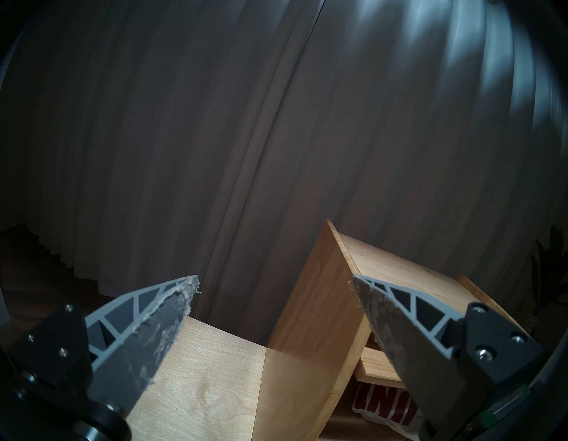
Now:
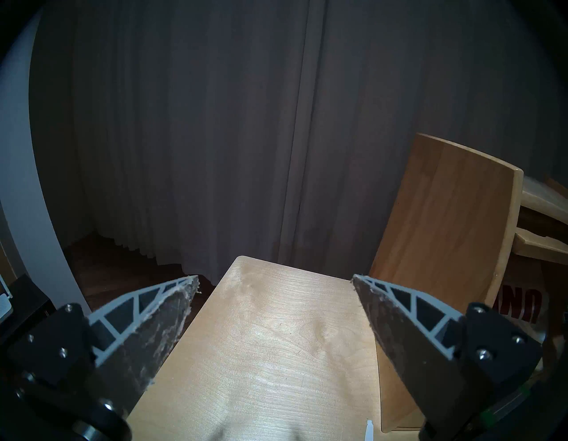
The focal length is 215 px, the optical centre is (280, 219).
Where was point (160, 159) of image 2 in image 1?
[101, 170]
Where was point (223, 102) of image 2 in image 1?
[176, 133]
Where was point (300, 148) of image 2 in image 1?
[240, 195]
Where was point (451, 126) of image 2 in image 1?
[381, 205]
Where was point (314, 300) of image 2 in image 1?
[207, 359]
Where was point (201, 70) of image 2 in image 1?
[164, 97]
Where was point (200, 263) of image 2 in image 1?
[117, 285]
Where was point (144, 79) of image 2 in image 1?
[108, 87]
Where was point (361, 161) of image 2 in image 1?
[295, 220]
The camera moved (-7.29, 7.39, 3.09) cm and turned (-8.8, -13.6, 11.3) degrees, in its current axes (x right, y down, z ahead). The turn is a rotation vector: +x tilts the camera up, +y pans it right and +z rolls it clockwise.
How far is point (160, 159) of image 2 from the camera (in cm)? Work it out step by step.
Match in image 1: (101, 170)
Lens distortion: too large to triangulate
Estimated depth ~ 119.0 cm
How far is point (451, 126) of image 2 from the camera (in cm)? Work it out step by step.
Match in image 1: (381, 205)
Lens distortion: too large to triangulate
Estimated depth ~ 81.4 cm
